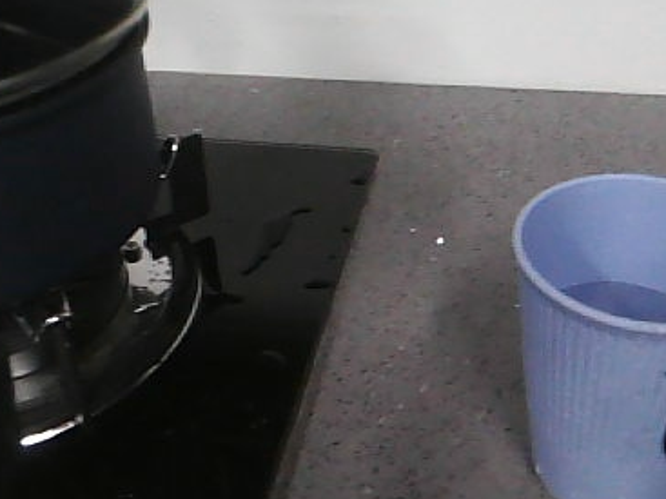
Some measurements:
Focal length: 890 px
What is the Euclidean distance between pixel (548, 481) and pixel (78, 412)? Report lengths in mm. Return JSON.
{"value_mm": 190}
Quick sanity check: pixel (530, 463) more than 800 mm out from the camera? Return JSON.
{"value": false}
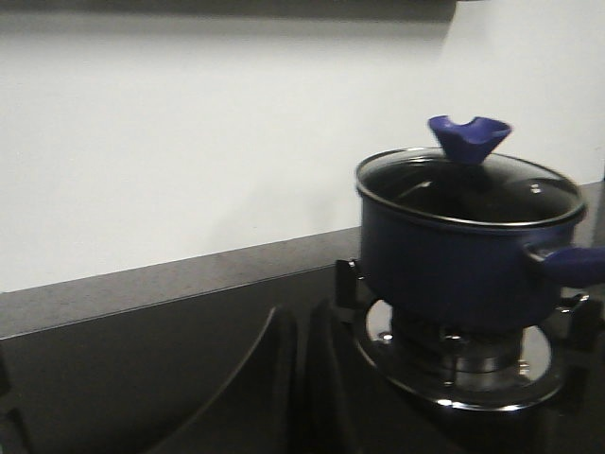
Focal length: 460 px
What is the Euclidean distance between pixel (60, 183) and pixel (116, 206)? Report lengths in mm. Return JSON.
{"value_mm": 59}
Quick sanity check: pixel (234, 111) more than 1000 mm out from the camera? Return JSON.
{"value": false}
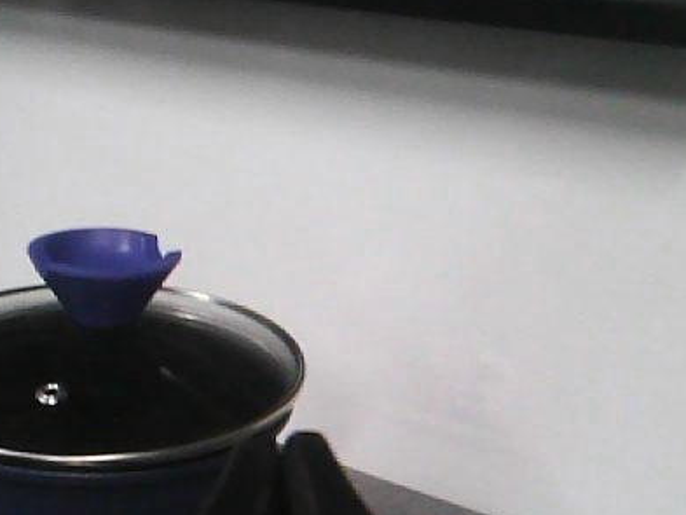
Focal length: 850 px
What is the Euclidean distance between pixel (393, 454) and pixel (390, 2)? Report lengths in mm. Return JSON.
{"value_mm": 307}
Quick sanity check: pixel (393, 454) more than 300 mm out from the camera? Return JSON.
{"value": true}
